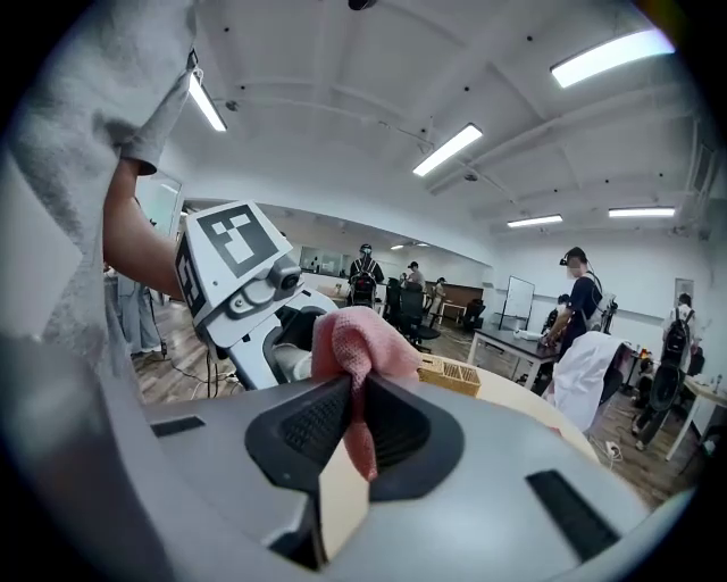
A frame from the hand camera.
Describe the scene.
A gripper holds a piece of pink cloth over a light-coloured table, with a second gripper bearing a black and white marker beside it. Several people, some wearing headgear or backpacks, stand around a large white room. There are desks, chairs and a whiteboard in the background.
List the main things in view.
Grippers, pink cloth, round table, people, chairs, desks, whiteboard, ceiling lights
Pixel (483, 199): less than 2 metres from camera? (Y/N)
N
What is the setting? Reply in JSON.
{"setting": "large indoor workspace", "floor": "wood-look", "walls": "white"}
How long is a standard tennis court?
A standard tennis court is about 23.8 metres (78 feet) long.
